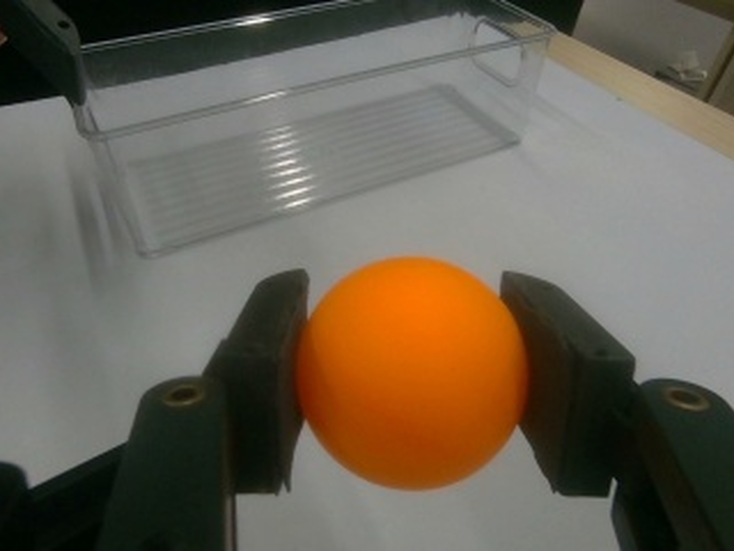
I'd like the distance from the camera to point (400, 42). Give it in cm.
34.9 cm.

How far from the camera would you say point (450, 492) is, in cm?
18.1 cm.

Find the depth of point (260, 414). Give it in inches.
2.7 in.

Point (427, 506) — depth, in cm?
17.8 cm.

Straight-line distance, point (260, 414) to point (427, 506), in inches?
5.2 in.

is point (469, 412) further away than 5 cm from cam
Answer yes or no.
Yes.

